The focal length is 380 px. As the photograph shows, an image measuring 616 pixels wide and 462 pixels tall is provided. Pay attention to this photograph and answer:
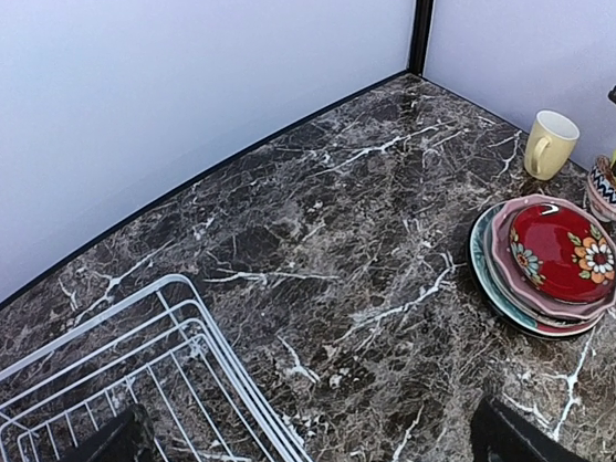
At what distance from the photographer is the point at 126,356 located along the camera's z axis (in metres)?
0.399

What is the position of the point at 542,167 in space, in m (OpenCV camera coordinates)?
(0.392, -0.105, 0.546)

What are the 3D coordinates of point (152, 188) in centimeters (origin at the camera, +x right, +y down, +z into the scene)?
(-24.7, -6.7, 56.6)

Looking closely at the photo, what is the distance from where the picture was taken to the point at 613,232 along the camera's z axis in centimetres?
49.4

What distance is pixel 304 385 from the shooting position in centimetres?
38.1

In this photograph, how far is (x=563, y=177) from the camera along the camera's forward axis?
1.894ft

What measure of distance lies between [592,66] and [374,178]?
0.492m

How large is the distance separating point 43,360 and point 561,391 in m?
0.639

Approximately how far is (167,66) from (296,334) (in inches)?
15.39

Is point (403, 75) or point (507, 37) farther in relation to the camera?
point (403, 75)

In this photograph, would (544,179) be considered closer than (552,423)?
No

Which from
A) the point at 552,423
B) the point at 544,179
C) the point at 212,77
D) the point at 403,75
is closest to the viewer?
the point at 552,423

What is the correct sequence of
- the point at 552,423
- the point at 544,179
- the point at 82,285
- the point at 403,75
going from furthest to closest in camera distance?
1. the point at 403,75
2. the point at 544,179
3. the point at 82,285
4. the point at 552,423

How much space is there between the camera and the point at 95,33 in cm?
36.7

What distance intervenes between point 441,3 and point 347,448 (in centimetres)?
85.8

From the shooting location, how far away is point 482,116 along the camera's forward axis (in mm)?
695

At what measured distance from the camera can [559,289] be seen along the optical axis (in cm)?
37.4

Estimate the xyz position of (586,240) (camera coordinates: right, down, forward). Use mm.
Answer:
(372, 14, 412)

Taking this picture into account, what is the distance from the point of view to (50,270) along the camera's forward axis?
0.493 meters

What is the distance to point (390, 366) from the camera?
39.1cm

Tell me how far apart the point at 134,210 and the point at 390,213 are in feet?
1.300

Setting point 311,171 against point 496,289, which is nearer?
point 496,289

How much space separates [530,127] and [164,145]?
739 mm
